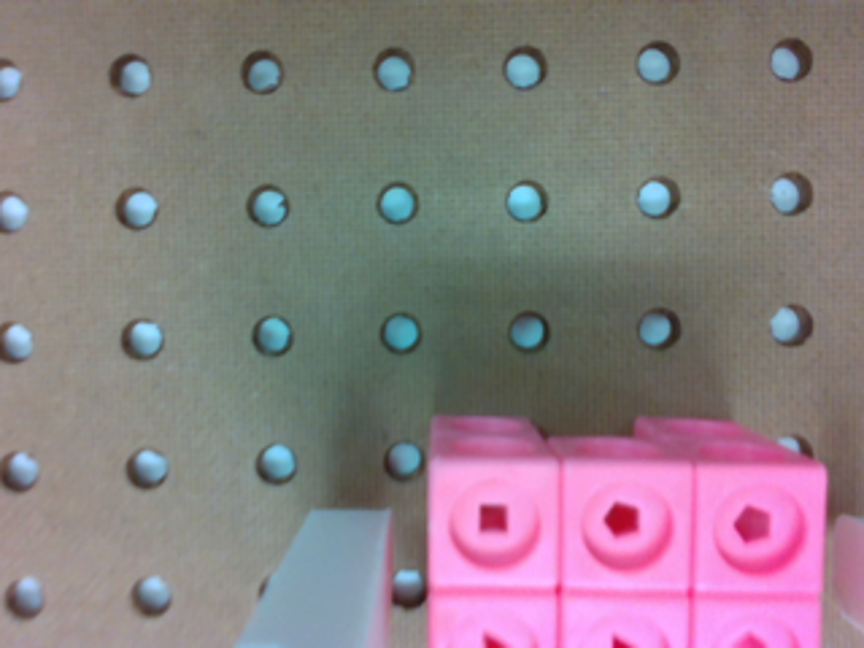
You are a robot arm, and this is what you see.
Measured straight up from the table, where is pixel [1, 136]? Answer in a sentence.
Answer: Relative to the table, the height of pixel [1, 136] is 0 in.
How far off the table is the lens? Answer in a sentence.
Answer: The lens's height over the table is 6 in.
